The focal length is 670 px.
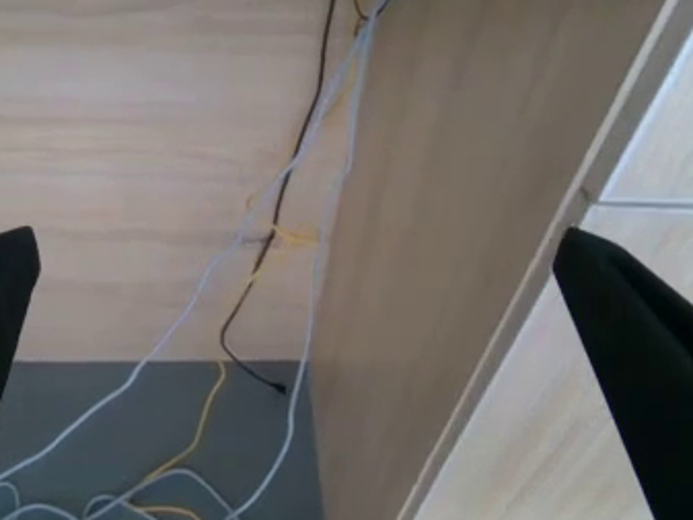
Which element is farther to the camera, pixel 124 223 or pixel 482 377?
pixel 124 223

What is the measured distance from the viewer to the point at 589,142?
46.1 centimetres

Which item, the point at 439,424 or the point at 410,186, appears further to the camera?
the point at 410,186

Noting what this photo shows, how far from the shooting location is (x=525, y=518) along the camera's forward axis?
75.8cm

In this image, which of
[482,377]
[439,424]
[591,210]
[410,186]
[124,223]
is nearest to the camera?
[591,210]

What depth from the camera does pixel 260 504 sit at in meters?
1.18

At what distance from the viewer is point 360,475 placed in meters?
0.96

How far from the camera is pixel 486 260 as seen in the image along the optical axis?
59.6cm

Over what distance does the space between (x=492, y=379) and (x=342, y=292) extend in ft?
1.64

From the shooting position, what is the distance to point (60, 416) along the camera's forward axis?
3.981 feet

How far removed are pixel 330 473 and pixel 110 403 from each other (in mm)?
433

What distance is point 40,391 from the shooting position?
1.24m

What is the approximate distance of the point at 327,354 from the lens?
115.9 centimetres

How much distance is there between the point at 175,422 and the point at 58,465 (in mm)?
218

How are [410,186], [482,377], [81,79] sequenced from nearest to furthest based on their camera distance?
[482,377] → [410,186] → [81,79]

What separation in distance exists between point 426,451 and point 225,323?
634 mm

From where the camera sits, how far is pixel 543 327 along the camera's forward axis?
0.54 metres

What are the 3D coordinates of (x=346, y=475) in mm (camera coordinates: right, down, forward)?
(-1, 327, 1042)

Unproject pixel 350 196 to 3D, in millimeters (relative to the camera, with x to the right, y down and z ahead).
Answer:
(4, -90, 1023)

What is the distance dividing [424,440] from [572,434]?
0.489 feet

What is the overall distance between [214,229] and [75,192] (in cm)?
22.6

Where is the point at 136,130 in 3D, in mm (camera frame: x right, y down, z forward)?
(-297, -182, 960)

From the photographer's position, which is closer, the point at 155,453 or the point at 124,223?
the point at 124,223
